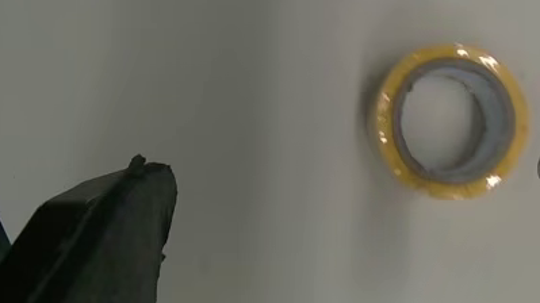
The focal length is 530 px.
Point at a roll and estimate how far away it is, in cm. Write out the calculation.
Position in the image: (448, 122)
Edge pixels: (416, 188), (484, 51)
Size in pixels = sqrt((484 - 416)^2 + (188 - 51)^2) = 153 px
Real size: about 4.4 cm
Depth = focal length * real size / size in pixels = 530 * 4.4 / 153 = 15.2 cm
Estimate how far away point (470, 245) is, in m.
0.155
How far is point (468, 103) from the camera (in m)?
0.159
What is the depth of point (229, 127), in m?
0.157
